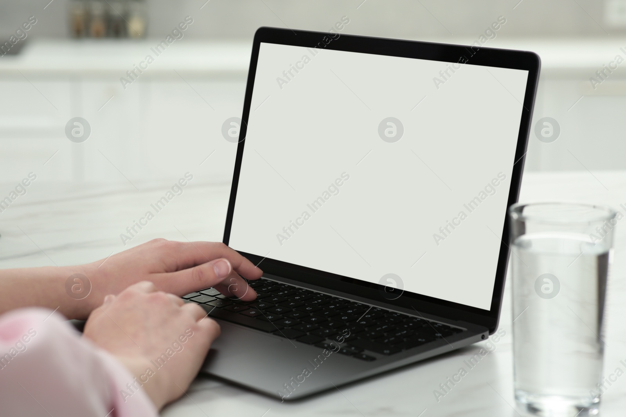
Input: Give me the depth of the laptop keyboard. Give it in mm.
Output: About 824 mm.
Input: Guess how far the laptop is from the lens. Give it in mm.
Output: Looks like 917 mm.
Input: What's the distance from my viewpoint to point column 447, row 345? Give it in mm.
Output: I'd say 773 mm.
Input: Guess how far point column 412, row 330 is from the lens. Give it in mm.
Output: The camera is 801 mm from point column 412, row 330.
Input: In this picture, how far from the camera is point column 313, row 116? Give it in mm.
Output: The depth is 970 mm.
Input: How far apart, point to point, are the laptop keyboard @ column 324, row 319 and the laptop @ column 369, row 205? Give it in mm.
Output: Just about 138 mm.
Input: How far from point column 313, row 116 is point column 412, row 330? Give it in mm.
Output: That's roughly 262 mm.
